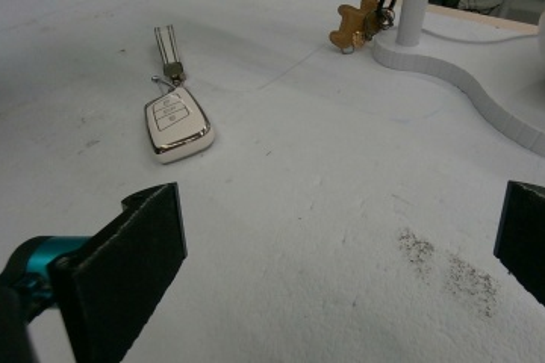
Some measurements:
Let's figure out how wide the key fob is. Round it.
4 centimeters
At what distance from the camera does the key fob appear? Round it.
21 centimeters
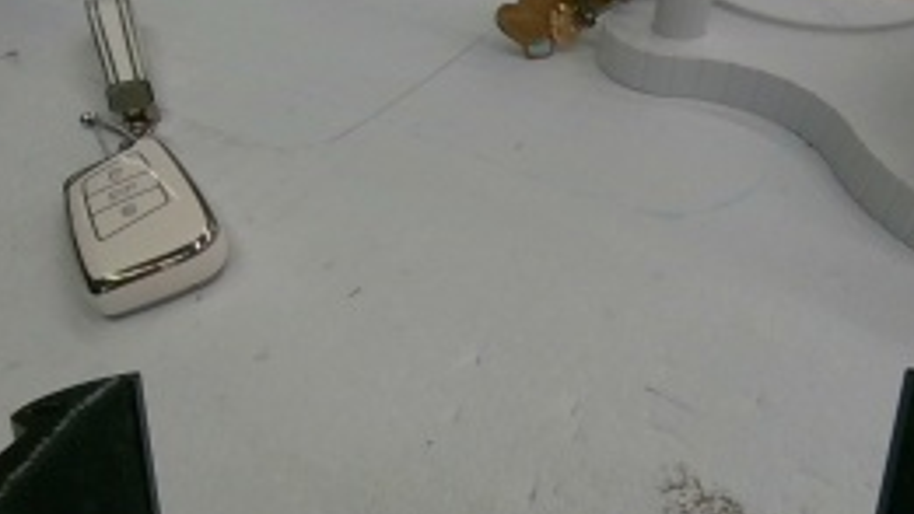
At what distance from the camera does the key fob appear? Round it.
21 centimeters
